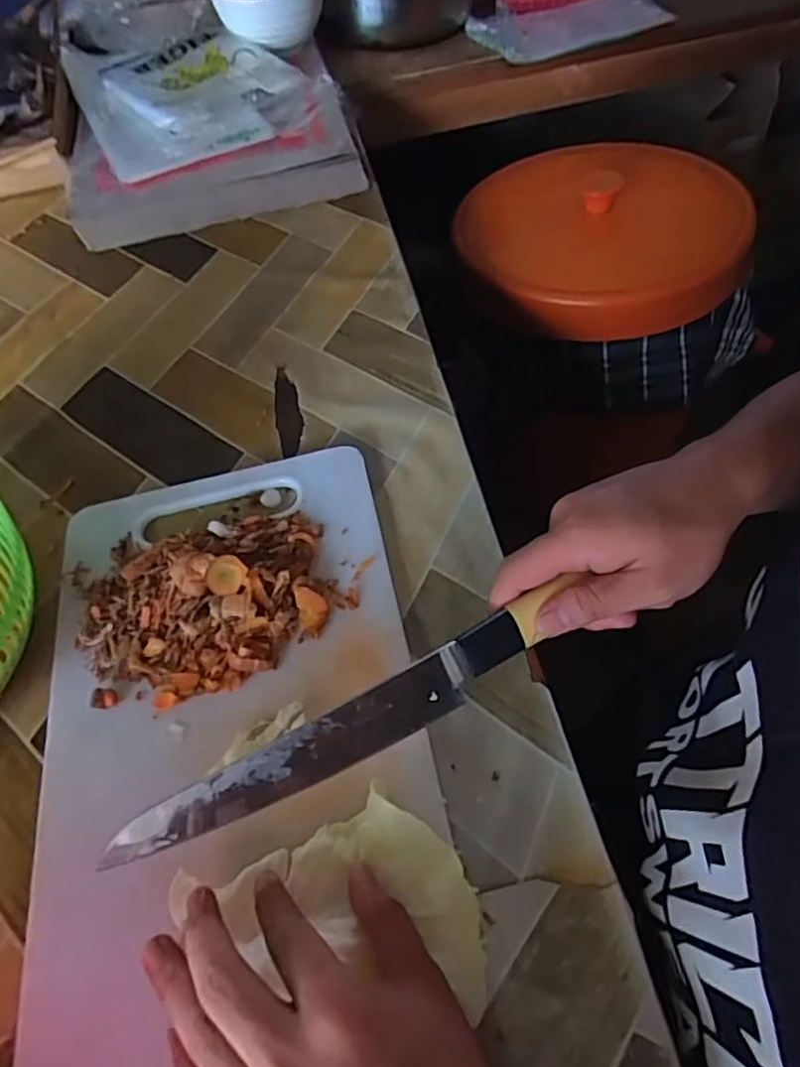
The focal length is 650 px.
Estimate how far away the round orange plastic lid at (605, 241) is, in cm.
73.5
